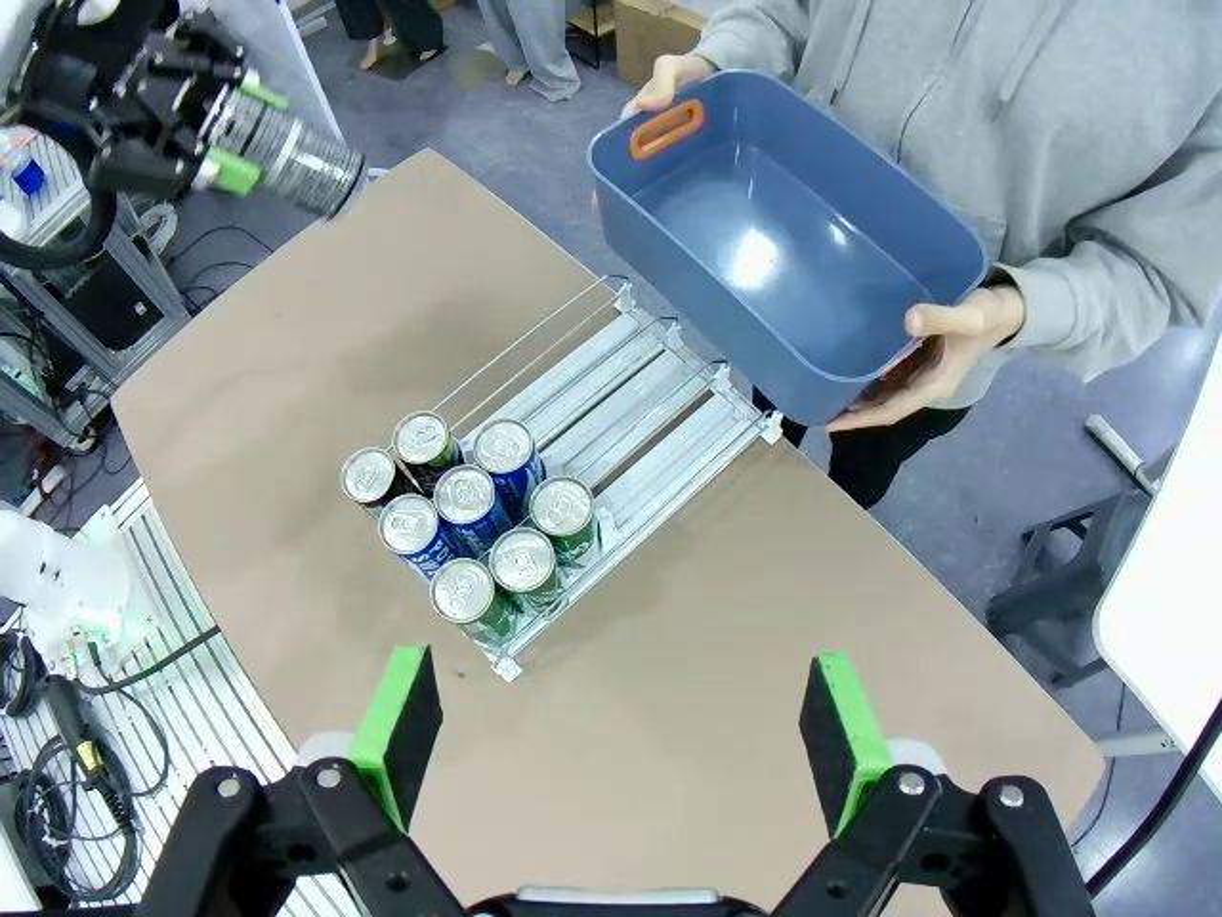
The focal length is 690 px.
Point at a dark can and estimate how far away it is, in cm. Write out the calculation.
Location: (506, 453)
Opposite edges: (493, 478), (537, 451)
Apparent span = √((537 - 493)² + (478 - 451)²) = 52 px
True span ≈ 4.3 cm
Depth = focal length · true span / apparent span = 690 · 4.3 / 52 = 57.1 cm
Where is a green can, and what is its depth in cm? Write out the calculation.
Location: (562, 501)
Opposite edges: (533, 521), (596, 521)
Apparent span = 596 - 533 = 63 px
True span ≈ 5.0 cm
Depth = focal length · true span / apparent span = 690 · 5.0 / 63 = 54.8 cm
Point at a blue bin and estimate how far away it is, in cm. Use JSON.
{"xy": [791, 243], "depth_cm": 55.7}
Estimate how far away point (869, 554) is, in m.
0.663
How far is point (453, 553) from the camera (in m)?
0.593
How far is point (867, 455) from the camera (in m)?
1.004
